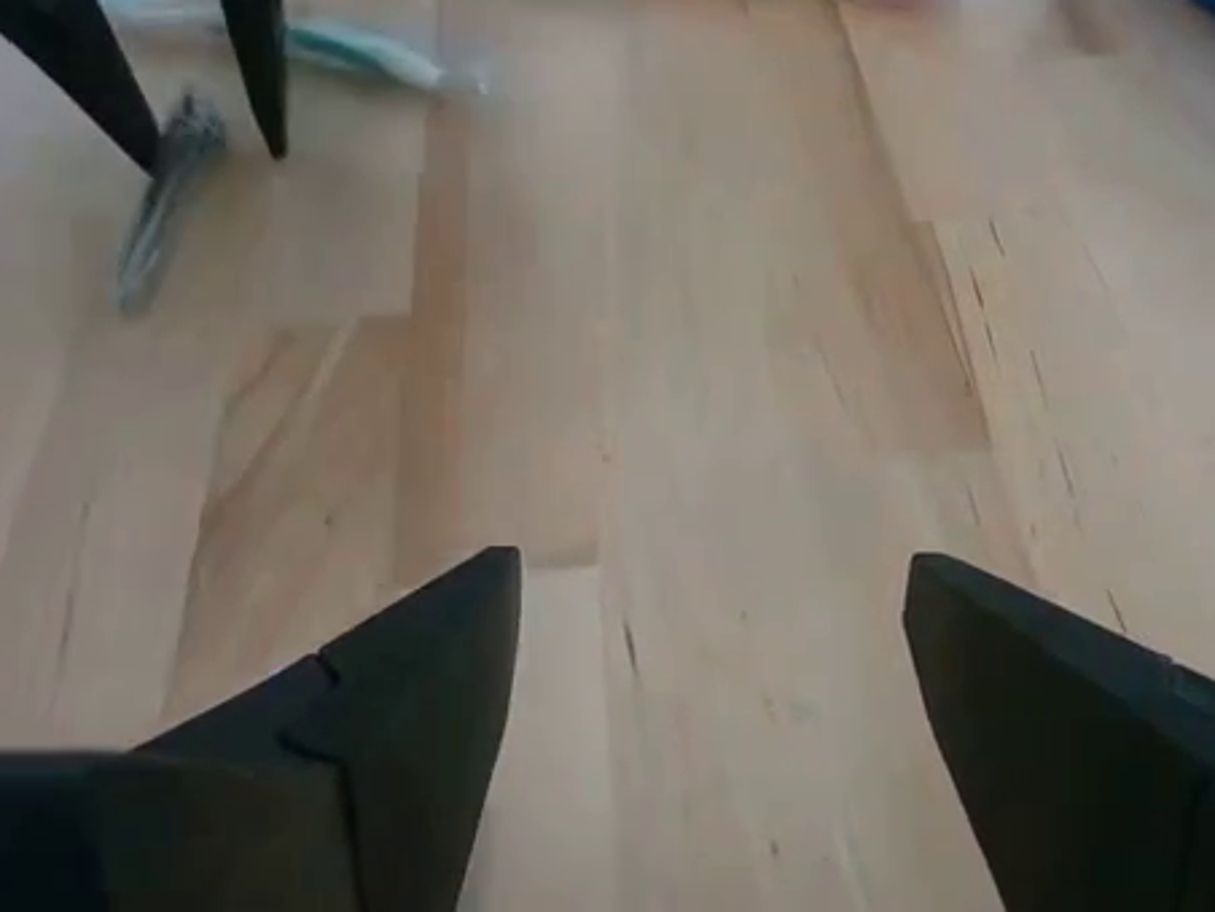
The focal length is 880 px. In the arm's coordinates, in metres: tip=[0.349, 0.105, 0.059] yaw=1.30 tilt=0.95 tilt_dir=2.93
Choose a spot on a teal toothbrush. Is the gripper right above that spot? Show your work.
Teal toothbrush: pixel (364, 52)
Where the gripper would land: (731, 737)
Offset right in the picture ≈ -0.109 m
Offset up in the picture ≈ 0.212 m
Picture right, in the arm's axes = (cos(yaw), sin(yaw)) = (cos(1.30), sin(1.30)) = (0.267, 0.964)
Picture up, in the arm's axes = (-sin(yaw), cos(yaw)) = (-0.964, 0.267)
Move = offset right × picture right + offset up × picture up = -0.109 × (0.267, 0.964) + 0.212 × (-0.964, 0.267) = (-0.233, -0.048) m
New position = tip + move = (0.349, 0.105) + (-0.233, -0.048) = (0.116, 0.057) m
Distance to move = √((-0.233)² + (-0.048)²) = 0.238 m
Lined up (within 0.02 m)? 0.238 ≥ 0.02, so no
